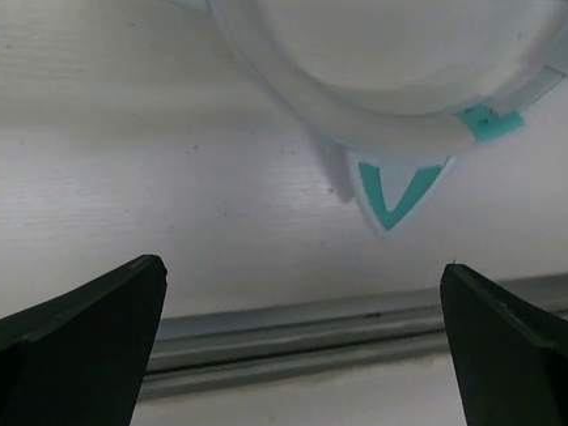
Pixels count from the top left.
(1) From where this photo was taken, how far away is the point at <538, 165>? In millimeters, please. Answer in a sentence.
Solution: The point at <538, 165> is at a depth of 267 millimeters.
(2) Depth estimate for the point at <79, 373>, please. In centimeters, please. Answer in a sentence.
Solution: Measured from the camera, the point at <79, 373> is 10.3 centimeters away.
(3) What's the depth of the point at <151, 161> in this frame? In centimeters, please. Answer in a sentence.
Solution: The camera sees the point at <151, 161> at a depth of 21.3 centimeters.
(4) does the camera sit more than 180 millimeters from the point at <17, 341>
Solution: no
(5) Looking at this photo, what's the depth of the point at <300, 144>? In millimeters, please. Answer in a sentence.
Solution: The point at <300, 144> sits 227 millimeters from the camera.
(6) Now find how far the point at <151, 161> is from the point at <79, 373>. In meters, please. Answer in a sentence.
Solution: The real-world distance between the point at <79, 373> and the point at <151, 161> is approximately 0.123 meters.
